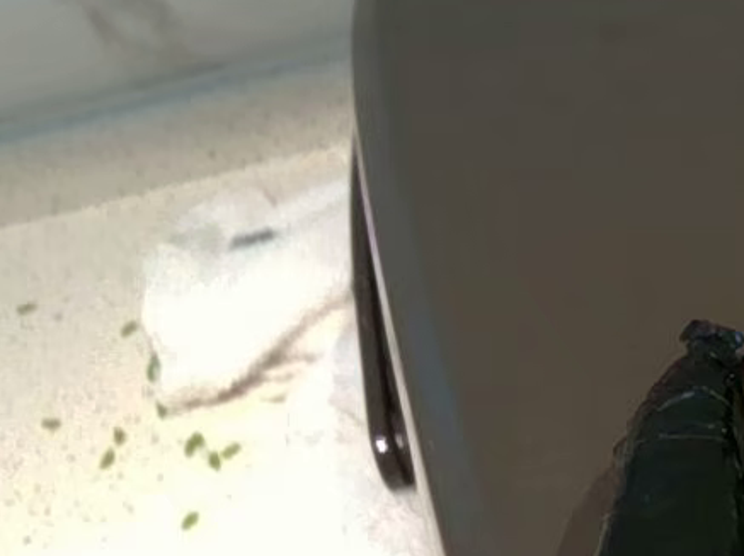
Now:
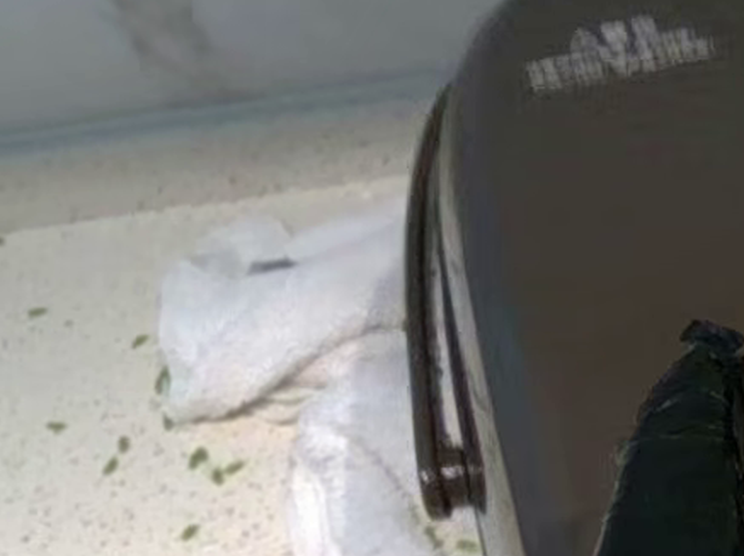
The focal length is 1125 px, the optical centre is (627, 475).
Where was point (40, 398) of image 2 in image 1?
[34, 396]
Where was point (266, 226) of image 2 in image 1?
[248, 198]
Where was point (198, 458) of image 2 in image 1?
[194, 444]
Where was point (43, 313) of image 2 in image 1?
[32, 309]
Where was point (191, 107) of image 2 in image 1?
[160, 83]
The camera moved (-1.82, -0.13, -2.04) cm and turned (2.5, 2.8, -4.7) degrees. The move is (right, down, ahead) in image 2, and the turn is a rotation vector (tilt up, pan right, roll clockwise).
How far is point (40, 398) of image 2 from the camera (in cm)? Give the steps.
Match in image 1: (34, 396)
Lens distortion: small
Corrected for the turn = (34, 396) rotated by (-2.5, -2.8, 4.7) degrees = (-29, 392)
Shift in x = -29 - 40 = -69 px
Pixels from centre = -29 - 627 = -656 px
Depth = (focal length * move right - pixels from centre * move ahead) / shift = (1125 * (-1.82) - (-656) * (-2.04)) / (-69) = (-2047.5 - 1338.24) / (-69) = -3385.74 / (-69) = 49.1 cm
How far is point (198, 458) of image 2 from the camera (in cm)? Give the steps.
Match in image 1: (194, 444)
Lens distortion: small
Corrected for the turn = (194, 444) rotated by (-2.5, -2.8, 4.7) degrees = (132, 455)
Shift in x = 132 - 198 = -66 px
Pixels from centre = 132 - 627 = -495 px
Depth = (focal length * move right - pixels from centre * move ahead) / shift = (1125 * (-1.82) - (-495) * (-2.04)) / (-66) = (-2047.5 - 1009.8) / (-66) = -3057.3 / (-66) = 46.3 cm
